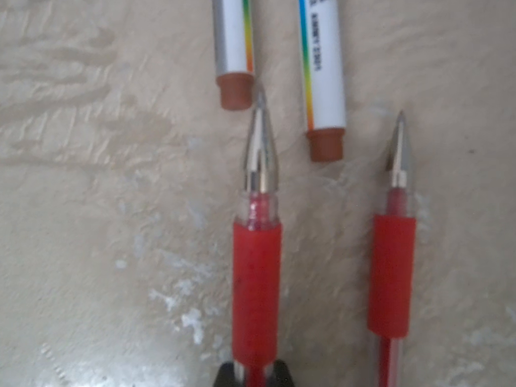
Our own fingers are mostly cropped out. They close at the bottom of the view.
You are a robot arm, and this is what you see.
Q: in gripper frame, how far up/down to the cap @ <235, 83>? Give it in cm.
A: The gripper's vertical error to the cap @ <235, 83>, expressed in its own frame, is 7.2 cm up.
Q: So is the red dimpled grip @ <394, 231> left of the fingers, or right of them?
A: From the hand's current position, the red dimpled grip @ <394, 231> is to the right.
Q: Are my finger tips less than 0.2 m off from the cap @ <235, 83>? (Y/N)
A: Y.
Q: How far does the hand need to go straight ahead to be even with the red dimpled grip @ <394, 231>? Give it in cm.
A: Depth-wise, along the approach, the red dimpled grip @ <394, 231> lies in front of the fingers by 1.1 cm.
